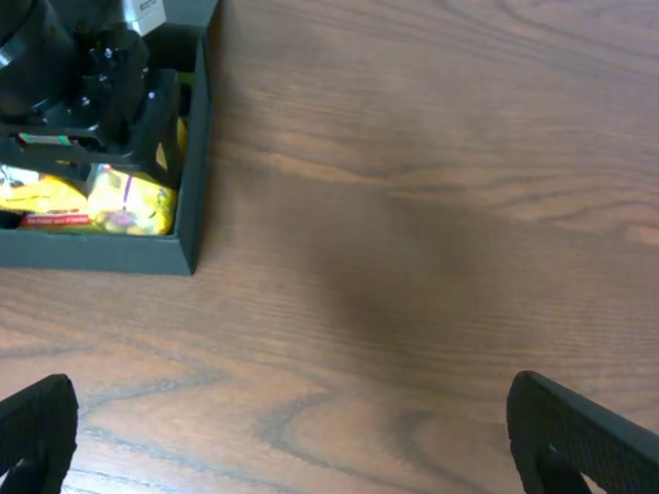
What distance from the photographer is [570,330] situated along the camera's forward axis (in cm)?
39.1

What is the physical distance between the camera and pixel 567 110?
1.582ft

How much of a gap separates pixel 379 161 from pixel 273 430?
0.250 meters

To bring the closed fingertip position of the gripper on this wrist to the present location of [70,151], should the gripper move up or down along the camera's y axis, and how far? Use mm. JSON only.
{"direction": "up", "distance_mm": 84}

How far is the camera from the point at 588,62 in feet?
1.684

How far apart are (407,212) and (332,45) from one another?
198mm

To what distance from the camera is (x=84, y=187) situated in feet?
1.020

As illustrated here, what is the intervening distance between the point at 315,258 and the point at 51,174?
205mm

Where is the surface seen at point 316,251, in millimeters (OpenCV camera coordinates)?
(-12, 4, 376)

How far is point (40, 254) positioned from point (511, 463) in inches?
14.93

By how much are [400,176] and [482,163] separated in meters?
0.084

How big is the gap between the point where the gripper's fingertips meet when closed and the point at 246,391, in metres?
0.248

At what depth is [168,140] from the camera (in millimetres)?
274

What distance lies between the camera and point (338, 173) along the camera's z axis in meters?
0.407

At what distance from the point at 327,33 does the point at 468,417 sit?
1.276 feet

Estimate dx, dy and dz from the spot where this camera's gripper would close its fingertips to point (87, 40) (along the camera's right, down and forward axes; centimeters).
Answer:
(-11.9, -14.5, 12.9)

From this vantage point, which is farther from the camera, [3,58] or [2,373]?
[2,373]

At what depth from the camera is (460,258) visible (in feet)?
1.304

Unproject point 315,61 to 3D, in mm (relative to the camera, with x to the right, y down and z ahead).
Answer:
(-15, -189, 451)

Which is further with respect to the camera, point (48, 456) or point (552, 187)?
point (552, 187)

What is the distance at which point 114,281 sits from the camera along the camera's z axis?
336 mm

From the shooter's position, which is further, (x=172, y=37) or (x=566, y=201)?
(x=566, y=201)

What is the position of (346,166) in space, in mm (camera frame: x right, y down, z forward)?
(15, -74, 411)

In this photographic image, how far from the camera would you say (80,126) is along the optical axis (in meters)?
0.200

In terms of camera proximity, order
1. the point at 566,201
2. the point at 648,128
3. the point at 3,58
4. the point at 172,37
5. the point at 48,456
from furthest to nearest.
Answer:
the point at 648,128 > the point at 566,201 > the point at 172,37 > the point at 3,58 > the point at 48,456

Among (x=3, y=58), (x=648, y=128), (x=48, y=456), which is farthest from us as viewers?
(x=648, y=128)

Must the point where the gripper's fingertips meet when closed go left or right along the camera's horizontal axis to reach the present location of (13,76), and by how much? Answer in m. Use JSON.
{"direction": "left", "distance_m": 0.131}
